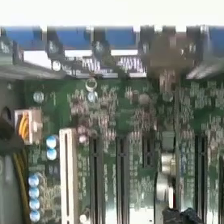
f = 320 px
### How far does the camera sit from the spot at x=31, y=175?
Depth: 25.8 centimetres.

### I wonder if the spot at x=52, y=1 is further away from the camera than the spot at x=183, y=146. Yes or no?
No.

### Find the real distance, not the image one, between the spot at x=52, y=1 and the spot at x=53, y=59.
I get 5.2 centimetres.

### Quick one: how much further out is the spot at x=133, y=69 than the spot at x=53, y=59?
Estimated 4.1 centimetres.

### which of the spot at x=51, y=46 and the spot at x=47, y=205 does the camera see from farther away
The farther one is the spot at x=47, y=205.

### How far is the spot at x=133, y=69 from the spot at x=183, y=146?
I get 8.4 centimetres.

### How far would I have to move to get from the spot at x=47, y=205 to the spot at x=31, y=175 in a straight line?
It's about 2.7 centimetres.

